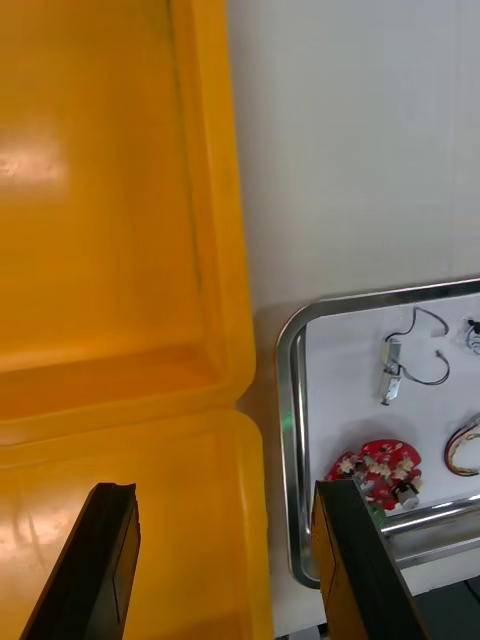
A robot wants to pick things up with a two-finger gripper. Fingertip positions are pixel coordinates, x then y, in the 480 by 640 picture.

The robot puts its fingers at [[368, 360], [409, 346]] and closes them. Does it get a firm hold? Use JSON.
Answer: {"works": true}

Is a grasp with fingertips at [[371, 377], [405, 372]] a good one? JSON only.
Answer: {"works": false, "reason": "slips"}

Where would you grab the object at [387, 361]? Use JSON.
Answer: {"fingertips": [[368, 356], [408, 347]]}

